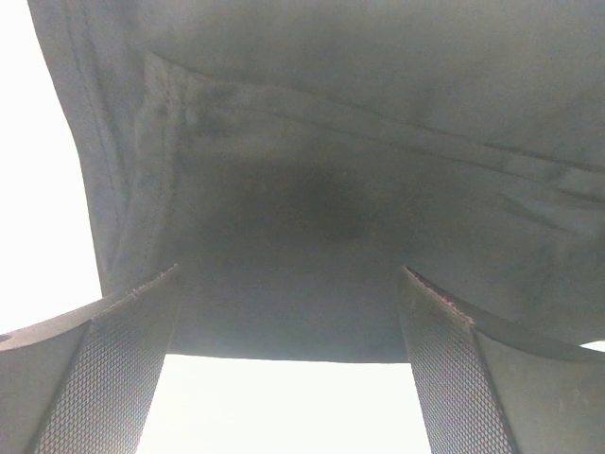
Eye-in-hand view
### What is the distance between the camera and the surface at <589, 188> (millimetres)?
188 millimetres.

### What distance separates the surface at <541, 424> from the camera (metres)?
0.061 metres.

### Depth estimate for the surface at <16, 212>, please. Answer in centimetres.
16.5 centimetres.

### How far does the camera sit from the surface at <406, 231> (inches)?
7.3 inches.

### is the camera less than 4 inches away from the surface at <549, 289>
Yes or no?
No.

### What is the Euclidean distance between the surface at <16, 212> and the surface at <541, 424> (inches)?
8.0 inches.

